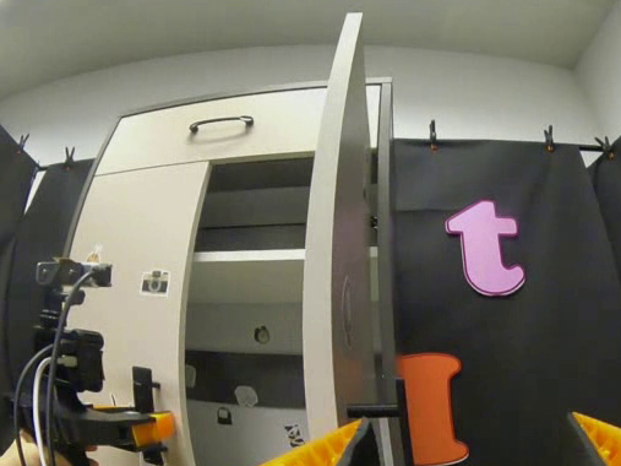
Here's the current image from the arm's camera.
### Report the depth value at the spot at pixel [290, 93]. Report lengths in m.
0.496 metres, roughly.

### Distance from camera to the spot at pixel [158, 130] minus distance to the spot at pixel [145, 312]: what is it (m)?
0.128 metres more distance.

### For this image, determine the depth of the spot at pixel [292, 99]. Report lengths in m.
I'd say 0.489 metres.

